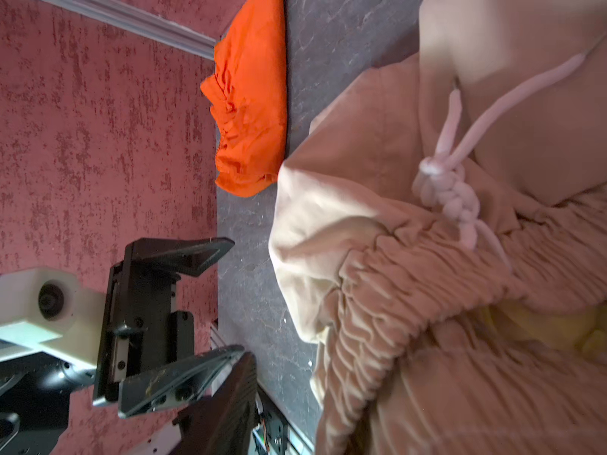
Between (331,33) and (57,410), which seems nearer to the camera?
(57,410)

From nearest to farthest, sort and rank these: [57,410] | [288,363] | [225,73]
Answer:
1. [57,410]
2. [288,363]
3. [225,73]

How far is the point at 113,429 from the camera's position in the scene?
66.2 cm

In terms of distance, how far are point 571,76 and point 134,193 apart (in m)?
0.753

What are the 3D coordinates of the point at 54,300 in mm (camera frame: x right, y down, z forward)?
(-146, 40, 156)

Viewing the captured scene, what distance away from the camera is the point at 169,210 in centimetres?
68.7

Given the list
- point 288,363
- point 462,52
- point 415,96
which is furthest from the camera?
point 288,363

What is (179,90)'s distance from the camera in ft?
2.210

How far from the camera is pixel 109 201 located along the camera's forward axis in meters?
0.610

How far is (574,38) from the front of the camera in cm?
13.8

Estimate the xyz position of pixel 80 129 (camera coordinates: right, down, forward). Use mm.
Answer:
(-485, -200, 567)

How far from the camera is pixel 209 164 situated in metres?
0.738

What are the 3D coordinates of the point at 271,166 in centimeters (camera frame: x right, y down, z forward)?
(-5.2, -9.4, 42.0)

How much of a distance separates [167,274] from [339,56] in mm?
307

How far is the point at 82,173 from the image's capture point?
0.575 meters

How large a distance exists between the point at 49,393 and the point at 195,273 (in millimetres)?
157

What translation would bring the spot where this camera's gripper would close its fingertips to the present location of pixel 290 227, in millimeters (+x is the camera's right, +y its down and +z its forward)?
(-11, -48, 83)

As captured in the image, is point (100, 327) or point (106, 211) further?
point (106, 211)

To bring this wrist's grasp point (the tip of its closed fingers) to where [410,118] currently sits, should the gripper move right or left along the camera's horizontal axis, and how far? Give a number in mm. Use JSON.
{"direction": "right", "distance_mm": 81}

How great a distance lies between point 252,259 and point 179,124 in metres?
0.411

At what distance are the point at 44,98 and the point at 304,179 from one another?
0.674 m

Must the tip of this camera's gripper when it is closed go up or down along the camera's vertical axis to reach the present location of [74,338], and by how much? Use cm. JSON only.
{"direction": "down", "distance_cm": 2.4}

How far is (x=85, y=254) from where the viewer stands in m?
0.594

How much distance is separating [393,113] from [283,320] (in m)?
0.360

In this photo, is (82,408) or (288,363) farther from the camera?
(82,408)

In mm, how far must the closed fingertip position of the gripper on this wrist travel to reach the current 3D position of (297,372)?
369

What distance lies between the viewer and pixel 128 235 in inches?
25.13
